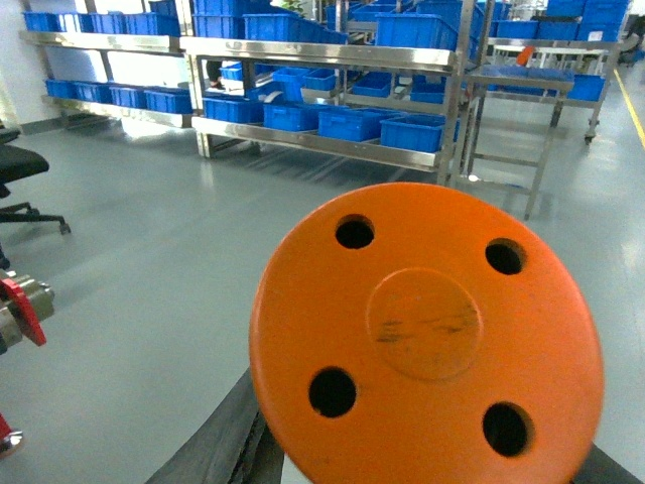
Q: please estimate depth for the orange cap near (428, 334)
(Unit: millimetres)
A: The orange cap near (428, 334) sits about 78 mm away.
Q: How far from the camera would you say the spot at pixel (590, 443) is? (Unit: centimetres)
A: That's 7.4 cm.
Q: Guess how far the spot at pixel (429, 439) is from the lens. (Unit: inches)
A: It's about 2.8 in away.
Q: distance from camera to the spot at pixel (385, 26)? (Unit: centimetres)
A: It's about 215.0 cm away.
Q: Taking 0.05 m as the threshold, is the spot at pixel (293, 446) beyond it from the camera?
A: Yes.
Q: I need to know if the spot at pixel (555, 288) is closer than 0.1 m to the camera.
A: Yes.
